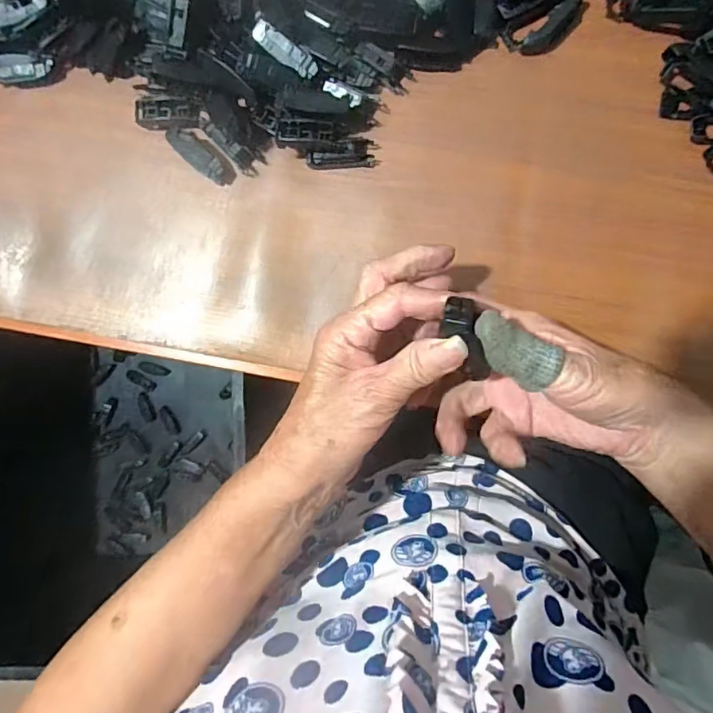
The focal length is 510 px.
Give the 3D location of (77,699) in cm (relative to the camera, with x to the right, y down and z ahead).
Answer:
(-14.3, 17.4, 29.2)

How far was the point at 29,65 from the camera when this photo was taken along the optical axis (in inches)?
14.19

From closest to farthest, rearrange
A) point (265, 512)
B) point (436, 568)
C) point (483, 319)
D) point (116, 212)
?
point (483, 319) → point (265, 512) → point (436, 568) → point (116, 212)

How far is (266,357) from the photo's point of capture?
0.371 metres

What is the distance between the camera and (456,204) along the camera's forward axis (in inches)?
13.94

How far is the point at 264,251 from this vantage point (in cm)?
36.6

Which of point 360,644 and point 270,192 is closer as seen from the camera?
point 360,644

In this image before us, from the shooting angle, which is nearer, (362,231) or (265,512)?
(265,512)

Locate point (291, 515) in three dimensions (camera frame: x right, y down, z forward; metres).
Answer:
(-0.033, 0.081, 0.279)

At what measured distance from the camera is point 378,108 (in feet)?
1.151

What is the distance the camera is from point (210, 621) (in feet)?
0.975

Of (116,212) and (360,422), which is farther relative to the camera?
(116,212)

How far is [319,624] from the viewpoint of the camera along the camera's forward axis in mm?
312

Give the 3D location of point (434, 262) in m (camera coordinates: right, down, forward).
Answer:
(0.046, -0.055, 0.286)

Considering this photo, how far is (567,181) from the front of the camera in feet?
1.136

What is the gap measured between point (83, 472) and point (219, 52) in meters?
0.961

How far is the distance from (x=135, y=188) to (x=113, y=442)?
2.541ft

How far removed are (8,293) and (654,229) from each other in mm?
474

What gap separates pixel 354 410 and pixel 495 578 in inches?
6.41

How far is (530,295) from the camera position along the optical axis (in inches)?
13.98

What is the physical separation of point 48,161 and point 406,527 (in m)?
0.382

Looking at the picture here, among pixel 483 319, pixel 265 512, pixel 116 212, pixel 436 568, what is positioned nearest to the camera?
pixel 483 319

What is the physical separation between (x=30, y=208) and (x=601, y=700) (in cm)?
47.4
